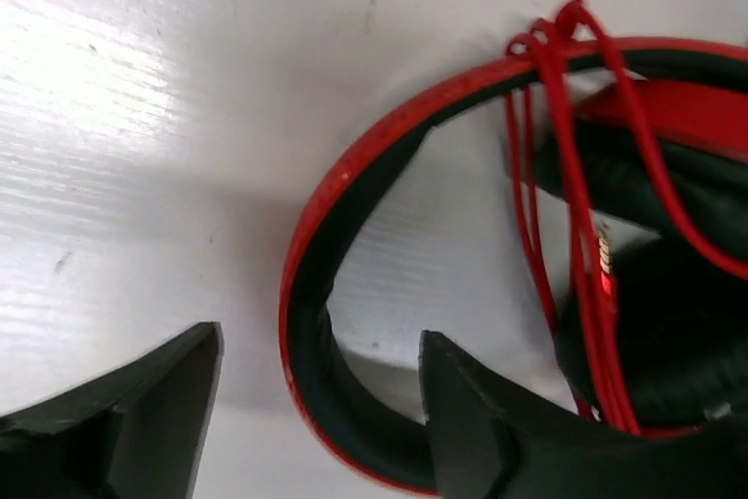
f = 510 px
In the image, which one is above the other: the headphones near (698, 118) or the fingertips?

The headphones near (698, 118)

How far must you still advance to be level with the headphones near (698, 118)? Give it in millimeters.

~29 millimeters

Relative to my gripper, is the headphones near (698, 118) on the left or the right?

Right

